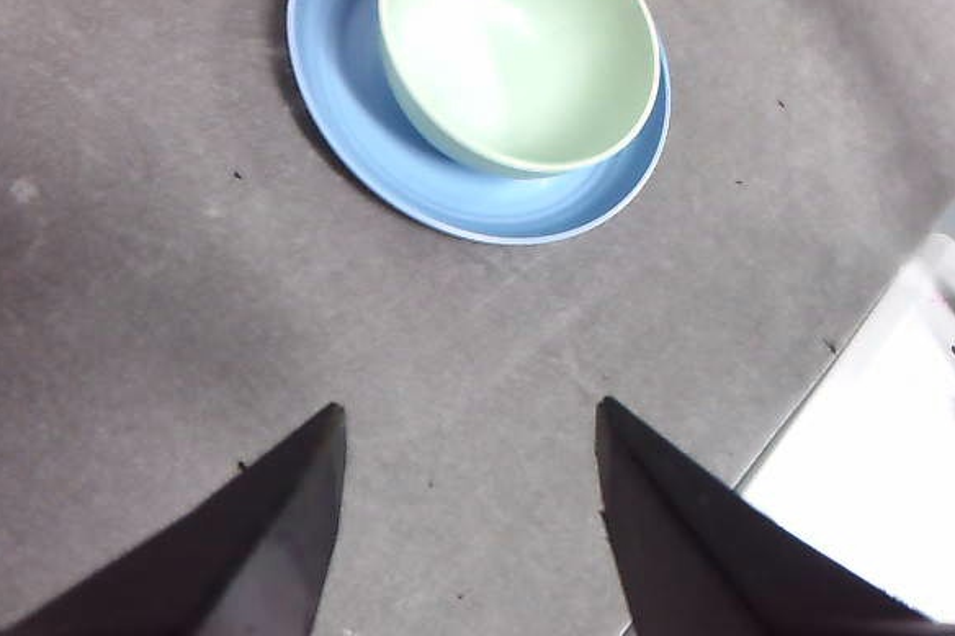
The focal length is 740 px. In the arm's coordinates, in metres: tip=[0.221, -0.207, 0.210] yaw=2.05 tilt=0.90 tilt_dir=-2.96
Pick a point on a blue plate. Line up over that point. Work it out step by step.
Blue plate: pixel (332, 5)
Where the gripper would land: (310, 547)
Offset right in the image ≈ -0.016 m, after correcting for the viewing angle (in raw pixels, the point is right of the landing spot)
Offset up in the image ≈ 0.242 m
Image right, in the arm's axes = (cos(yaw), sin(yaw)) = (cos(2.05), sin(2.05)) = (-0.461, 0.887)
Image up, in the arm's axes = (-sin(yaw), cos(yaw)) = (-0.887, -0.461)
Move = offset right * image right + offset up * image up = -0.016 * (-0.461, 0.887) + 0.242 * (-0.887, -0.461) = (-0.207, -0.126) m
Target = tip + move = (0.221, -0.207) + (-0.207, -0.126) = (0.014, -0.333) m
Distance to move = sqrt((-0.207)^2 + (-0.126)^2) = 0.242 m
Lined up already (within 0.02 m)? 0.242 >= 0.02, so no
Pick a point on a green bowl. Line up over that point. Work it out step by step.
Green bowl: pixel (520, 48)
Where the gripper would land: (310, 547)
Offset right in the image ≈ 0.089 m
Offset up in the image ≈ 0.261 m
Image right, in the arm's axes = (cos(yaw), sin(yaw)) = (cos(2.05), sin(2.05)) = (-0.461, 0.887)
Image up, in the arm's axes = (-sin(yaw), cos(yaw)) = (-0.887, -0.461)
Move = offset right * image right + offset up * image up = 0.089 * (-0.461, 0.887) + 0.261 * (-0.887, -0.461) = (-0.273, -0.041) m
Target = tip + move = (0.221, -0.207) + (-0.273, -0.041) = (-0.052, -0.248) m
Distance to move = sqrt((-0.273)^2 + (-0.041)^2) = 0.276 m
Lined up already (within 0.02 m)? 0.276 >= 0.02, so no
